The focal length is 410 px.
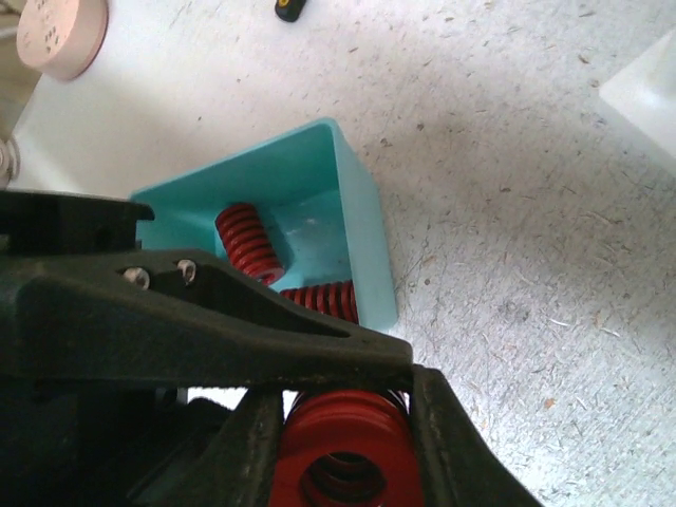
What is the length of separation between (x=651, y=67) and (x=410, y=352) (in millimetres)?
201

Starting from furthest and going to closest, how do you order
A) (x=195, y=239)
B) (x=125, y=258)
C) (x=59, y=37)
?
(x=59, y=37) > (x=195, y=239) > (x=125, y=258)

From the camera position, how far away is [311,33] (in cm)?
28.9

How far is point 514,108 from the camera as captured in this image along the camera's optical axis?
0.735 ft

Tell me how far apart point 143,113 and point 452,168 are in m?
0.274

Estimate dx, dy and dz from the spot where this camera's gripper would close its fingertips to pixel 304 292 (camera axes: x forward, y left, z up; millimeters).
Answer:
(151, 19, 9)

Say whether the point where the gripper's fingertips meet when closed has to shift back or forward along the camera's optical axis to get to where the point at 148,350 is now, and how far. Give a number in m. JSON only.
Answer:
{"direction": "back", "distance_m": 0.019}

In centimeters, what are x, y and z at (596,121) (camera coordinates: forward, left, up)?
(20.7, -13.3, 6.6)

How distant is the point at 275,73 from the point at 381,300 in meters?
0.191

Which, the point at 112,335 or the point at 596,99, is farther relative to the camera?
the point at 596,99

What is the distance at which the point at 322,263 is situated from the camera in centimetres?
26.0

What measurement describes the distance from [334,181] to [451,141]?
7.3 centimetres

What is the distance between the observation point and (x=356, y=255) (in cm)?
18.2

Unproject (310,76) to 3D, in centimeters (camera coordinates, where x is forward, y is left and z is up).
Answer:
(28.4, 1.7, 12.2)

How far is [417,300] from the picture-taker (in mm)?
231

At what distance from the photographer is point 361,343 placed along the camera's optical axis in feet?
0.305

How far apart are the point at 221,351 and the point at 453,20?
0.248 meters

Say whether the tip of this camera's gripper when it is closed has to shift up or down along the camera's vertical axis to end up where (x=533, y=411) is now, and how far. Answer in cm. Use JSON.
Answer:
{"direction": "down", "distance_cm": 4.5}

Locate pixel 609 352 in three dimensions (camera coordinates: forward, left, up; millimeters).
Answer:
(191, -129, -47)

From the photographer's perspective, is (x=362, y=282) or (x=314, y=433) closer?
(x=314, y=433)

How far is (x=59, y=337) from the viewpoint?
72 mm

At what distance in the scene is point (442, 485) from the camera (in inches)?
2.43

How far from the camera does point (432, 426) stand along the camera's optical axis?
6.8 centimetres

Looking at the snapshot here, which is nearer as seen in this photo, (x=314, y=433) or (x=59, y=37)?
(x=314, y=433)

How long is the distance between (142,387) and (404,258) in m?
0.179

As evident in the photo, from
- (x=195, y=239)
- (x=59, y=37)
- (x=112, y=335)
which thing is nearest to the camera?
(x=112, y=335)

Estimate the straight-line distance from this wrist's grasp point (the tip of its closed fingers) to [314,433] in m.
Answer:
0.016
